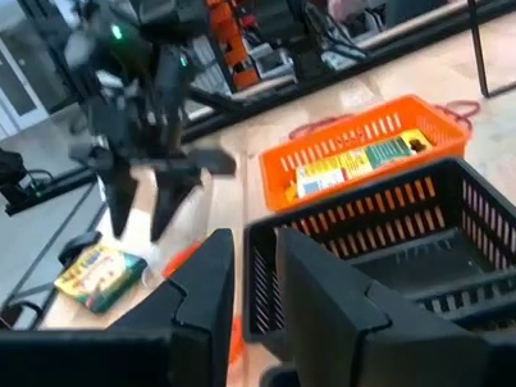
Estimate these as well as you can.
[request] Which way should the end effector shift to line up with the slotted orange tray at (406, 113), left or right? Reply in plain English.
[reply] From the hand's current position, the slotted orange tray at (406, 113) is to the right.
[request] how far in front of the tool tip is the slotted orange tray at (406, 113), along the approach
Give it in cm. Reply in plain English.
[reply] The forward distance from the fingertips along the tool axis to the slotted orange tray at (406, 113) is 28.0 centimeters.
